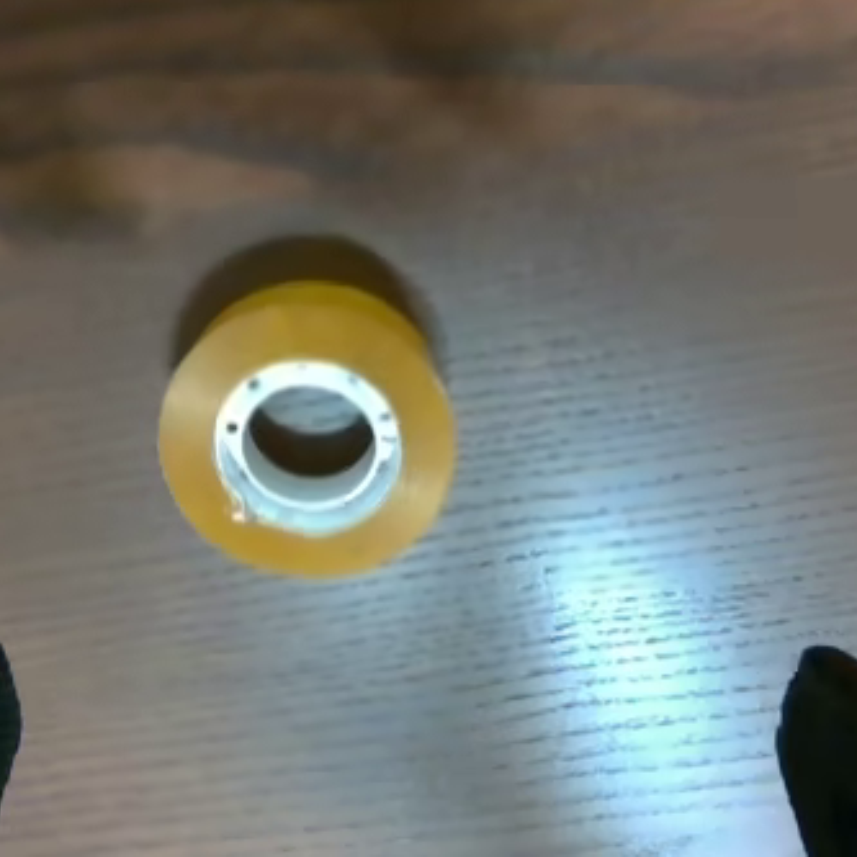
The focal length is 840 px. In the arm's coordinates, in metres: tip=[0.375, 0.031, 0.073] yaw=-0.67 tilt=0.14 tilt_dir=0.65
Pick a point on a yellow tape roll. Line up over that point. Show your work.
Yellow tape roll: pixel (304, 436)
Where the gripper would land: (374, 463)
Offset right in the picture ≈ -0.014 m
Offset up in the picture ≈ -0.001 m
Picture right, in the arm's axes = (cos(yaw), sin(yaw)) = (cos(-0.67), sin(-0.67)) = (0.784, -0.621)
Picture up, in the arm's axes = (-sin(yaw), cos(yaw)) = (0.621, 0.784)
Move = offset right * picture right + offset up * picture up = -0.014 * (0.784, -0.621) + (-0.001) * (0.621, 0.784) = (-0.012, 0.008) m
Target = tip + move = (0.375, 0.031) + (-0.012, 0.008) = (0.363, 0.039) m
Distance to move = sqrt((-0.012)^2 + 0.008^2) = 0.014 m
Already lined up (within 0.02 m)? 0.014 < 0.02, so yes
